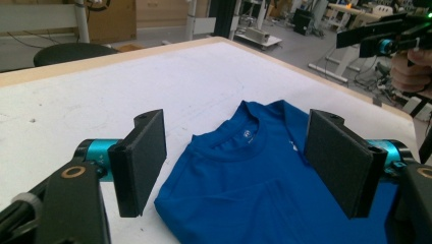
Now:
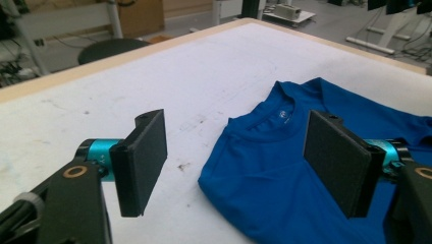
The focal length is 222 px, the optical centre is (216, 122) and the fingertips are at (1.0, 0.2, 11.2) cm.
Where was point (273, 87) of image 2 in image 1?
[239, 106]
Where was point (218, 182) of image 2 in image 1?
[176, 203]
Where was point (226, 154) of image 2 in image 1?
[188, 173]
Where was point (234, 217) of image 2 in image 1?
[191, 241]
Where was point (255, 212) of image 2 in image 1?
[212, 237]
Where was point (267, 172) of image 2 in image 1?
[228, 193]
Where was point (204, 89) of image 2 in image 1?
[169, 104]
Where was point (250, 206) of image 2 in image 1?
[207, 230]
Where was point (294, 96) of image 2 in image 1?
[259, 116]
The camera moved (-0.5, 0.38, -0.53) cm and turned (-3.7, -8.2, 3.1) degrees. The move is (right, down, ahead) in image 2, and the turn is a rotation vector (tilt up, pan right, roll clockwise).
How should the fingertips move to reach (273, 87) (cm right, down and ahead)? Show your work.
Same point in image 1: (239, 106)
Lens distortion: small
Corrected for the turn = (239, 106) rotated by (3.7, 8.2, -3.1) degrees = (271, 89)
Shift in x = 271 − 273 = -2 px, too small to triangulate
Depth by eye ≈ 34.3 cm
Right of the camera = (x − centre x) × depth ÷ focal length = (273 − 216) × 34.3 ÷ 222 = 8.8 cm
Down from the camera = (y − centre y) × depth ÷ focal length = (87 − 122) × 34.3 ÷ 222 = -5.4 cm
From the fingertips = (right, down, depth) − fingertips = (8.8, -5.4, 34.3) − (1.0, 0.2, 11.2) = (7.8, -5.6, 23.1) cm
Between the fingers? no
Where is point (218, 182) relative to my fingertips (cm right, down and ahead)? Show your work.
Same point in image 1: (176, 203)
Lens distortion: small
Corrected for the turn = (176, 203) rotated by (3.7, 8.2, -3.1) degrees = (213, 187)
Shift in x = 213 − 218 = -5 px, too small to triangulate
Depth by eye ≈ 20.4 cm
Right of the camera = (x − centre x) × depth ÷ focal length = (218 − 216) × 20.4 ÷ 222 = 0.2 cm
Down from the camera = (y − centre y) × depth ÷ focal length = (182 − 122) × 20.4 ÷ 222 = 5.5 cm
From the fingertips = (right, down, depth) − fingertips = (0.2, 5.5, 20.4) − (1.0, 0.2, 11.2) = (-0.8, 5.3, 9.2) cm
Between the fingers? no
